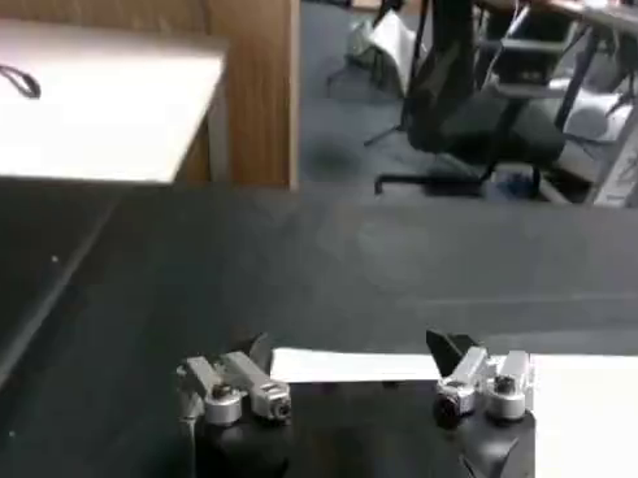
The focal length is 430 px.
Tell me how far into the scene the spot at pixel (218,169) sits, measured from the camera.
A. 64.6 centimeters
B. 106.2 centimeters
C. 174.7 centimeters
B

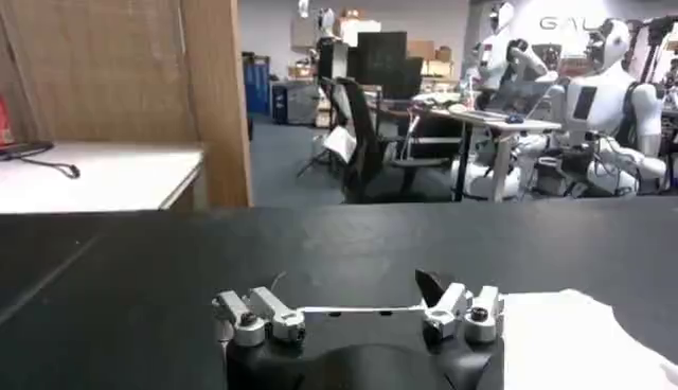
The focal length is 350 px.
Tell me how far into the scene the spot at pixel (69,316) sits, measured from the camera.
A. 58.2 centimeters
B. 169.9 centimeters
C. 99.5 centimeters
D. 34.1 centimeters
D

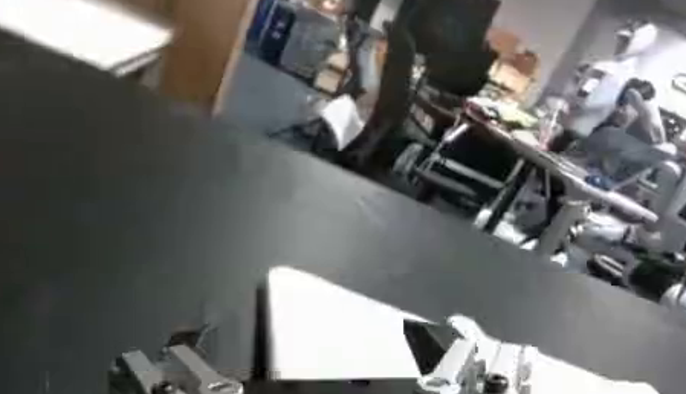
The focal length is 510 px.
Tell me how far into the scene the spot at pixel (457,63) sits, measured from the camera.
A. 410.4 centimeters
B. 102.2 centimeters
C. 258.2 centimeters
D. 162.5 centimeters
C

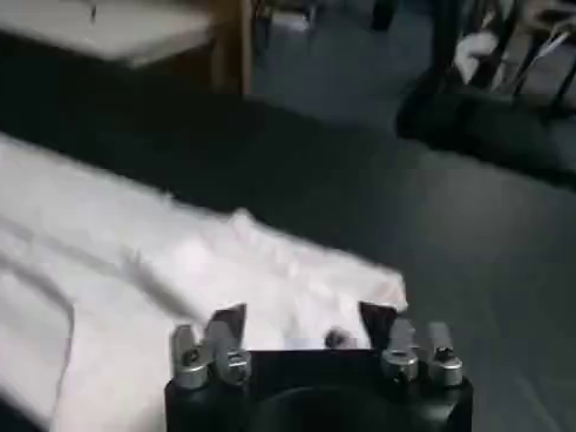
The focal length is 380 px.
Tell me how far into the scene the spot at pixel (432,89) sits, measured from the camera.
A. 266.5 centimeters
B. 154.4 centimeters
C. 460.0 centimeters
B

